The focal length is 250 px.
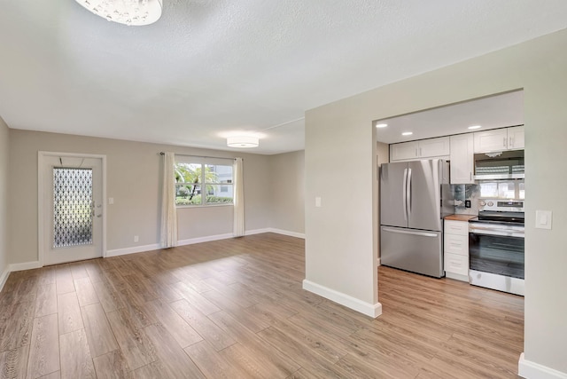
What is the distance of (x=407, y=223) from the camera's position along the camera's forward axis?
4172mm

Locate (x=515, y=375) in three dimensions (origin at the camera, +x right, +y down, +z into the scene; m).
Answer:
(1.68, 1.35, 1.83)

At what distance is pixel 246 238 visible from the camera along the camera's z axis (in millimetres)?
6965

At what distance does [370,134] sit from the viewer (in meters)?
2.68

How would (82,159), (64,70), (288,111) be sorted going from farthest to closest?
(82,159) > (288,111) > (64,70)

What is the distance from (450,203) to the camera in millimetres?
4219

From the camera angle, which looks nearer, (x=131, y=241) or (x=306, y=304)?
(x=306, y=304)

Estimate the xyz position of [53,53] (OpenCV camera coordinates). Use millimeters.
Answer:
(-1732, -1021, 1903)

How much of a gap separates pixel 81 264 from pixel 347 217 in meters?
4.89

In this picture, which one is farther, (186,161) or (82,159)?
(186,161)

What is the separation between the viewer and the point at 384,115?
2.57 metres

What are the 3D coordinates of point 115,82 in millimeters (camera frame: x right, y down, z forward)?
(-1609, -1028, 2422)

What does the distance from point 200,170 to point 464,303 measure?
5.91 meters

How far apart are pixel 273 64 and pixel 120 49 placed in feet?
3.74

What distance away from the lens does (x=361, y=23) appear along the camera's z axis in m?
1.58

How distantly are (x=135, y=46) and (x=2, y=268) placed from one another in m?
4.26

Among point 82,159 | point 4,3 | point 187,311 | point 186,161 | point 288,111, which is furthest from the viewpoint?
point 186,161

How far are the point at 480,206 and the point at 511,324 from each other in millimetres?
2154

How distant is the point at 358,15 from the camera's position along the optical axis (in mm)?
1510

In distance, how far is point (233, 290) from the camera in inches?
135

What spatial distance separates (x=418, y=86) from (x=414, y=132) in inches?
73.2

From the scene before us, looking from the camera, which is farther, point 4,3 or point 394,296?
point 394,296

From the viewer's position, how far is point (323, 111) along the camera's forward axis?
317 cm
